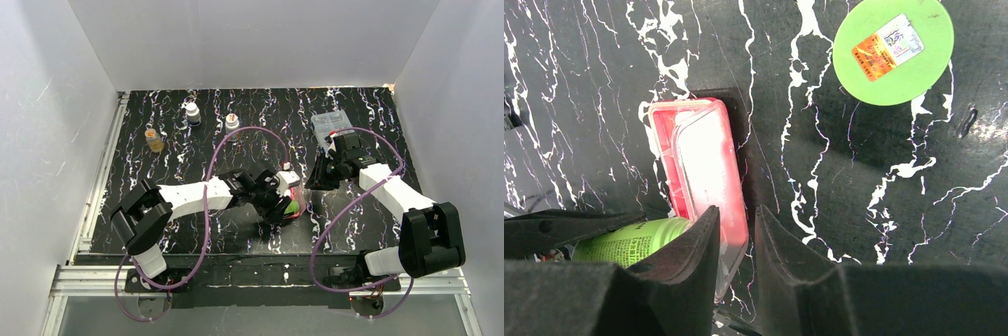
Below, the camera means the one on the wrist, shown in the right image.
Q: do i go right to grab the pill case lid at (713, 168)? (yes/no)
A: no
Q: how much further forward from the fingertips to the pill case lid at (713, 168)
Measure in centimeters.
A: 4.9 centimeters along the approach axis.
